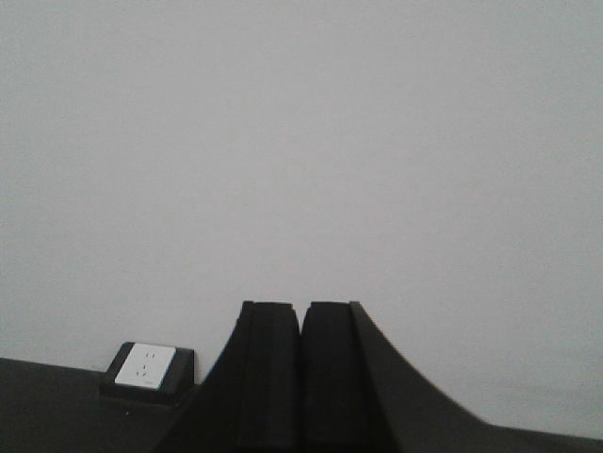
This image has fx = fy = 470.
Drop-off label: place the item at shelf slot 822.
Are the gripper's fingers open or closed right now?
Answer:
Closed, or very nearly so
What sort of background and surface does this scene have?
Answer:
A dark surface sits in front of a plain, pale grey wall.
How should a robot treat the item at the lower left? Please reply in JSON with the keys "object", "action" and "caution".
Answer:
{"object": "black box with a white outlet panel", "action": "leave it in place and move around it", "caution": "do not poke the fingers into the slots, as it may be live"}
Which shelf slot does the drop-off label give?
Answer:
The label gives shelf slot 822.
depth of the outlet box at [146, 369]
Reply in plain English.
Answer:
The camera sees the outlet box at [146, 369] at a depth of 86.4 centimetres.
